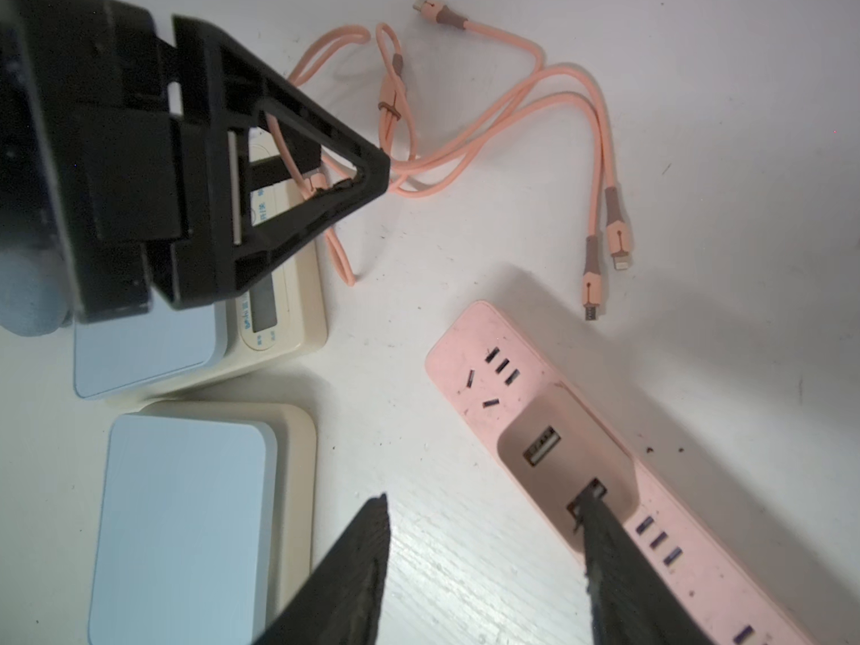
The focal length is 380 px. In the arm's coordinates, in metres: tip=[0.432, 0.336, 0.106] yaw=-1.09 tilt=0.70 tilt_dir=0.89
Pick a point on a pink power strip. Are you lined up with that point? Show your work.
Pink power strip: at (545, 435)
Spot straight below the gripper: (531, 464)
Gap right in the picture: about 0.006 m
Gap up in the picture: about 0.011 m
Picture right, in the arm's axes = (cos(yaw), sin(yaw)) = (cos(-1.09), sin(-1.09)) = (0.462, -0.887)
Picture up, in the arm's axes = (-sin(yaw), cos(yaw)) = (0.887, 0.462)
Move = gap right * picture right + gap up * picture up = 0.006 * (0.462, -0.887) + 0.011 * (0.887, 0.462) = (0.013, 0.000) m
Goal = tip + move = (0.432, 0.336) + (0.013, 0.000) = (0.445, 0.336) m
Length of the move = sqrt(0.013^2 + 0.000^2) = 0.013 m
Lined up (within 0.02 m)? 0.013 < 0.02, so yes
